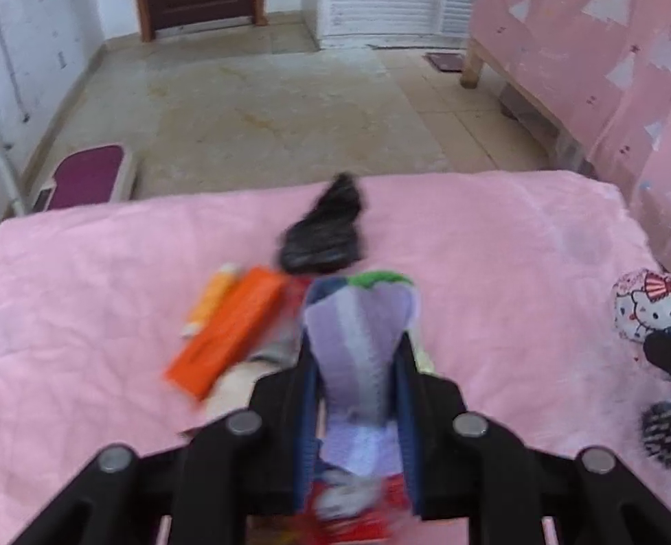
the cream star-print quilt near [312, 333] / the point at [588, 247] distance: Cream star-print quilt not found
